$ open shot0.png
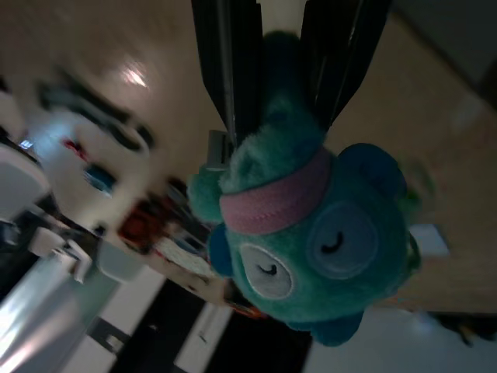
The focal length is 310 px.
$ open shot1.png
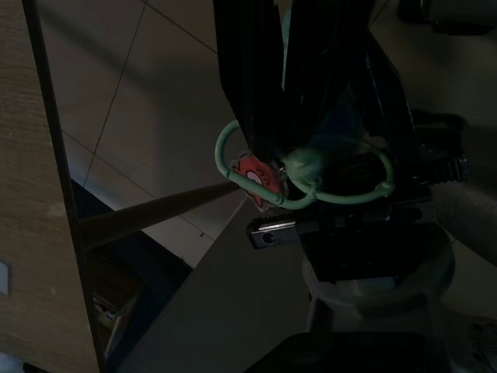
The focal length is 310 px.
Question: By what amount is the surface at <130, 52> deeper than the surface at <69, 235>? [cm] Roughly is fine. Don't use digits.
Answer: Sixty-seven centimetres.

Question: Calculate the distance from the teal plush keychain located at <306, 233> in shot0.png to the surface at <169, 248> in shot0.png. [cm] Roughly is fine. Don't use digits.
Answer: Seventy-nine centimetres.

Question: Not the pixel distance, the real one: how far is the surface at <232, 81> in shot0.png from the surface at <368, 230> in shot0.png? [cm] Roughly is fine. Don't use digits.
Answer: Five centimetres.

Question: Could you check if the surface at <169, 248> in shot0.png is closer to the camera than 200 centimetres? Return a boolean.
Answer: True

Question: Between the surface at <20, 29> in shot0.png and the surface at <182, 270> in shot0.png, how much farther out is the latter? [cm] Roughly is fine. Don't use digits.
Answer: Sixty-four centimetres.

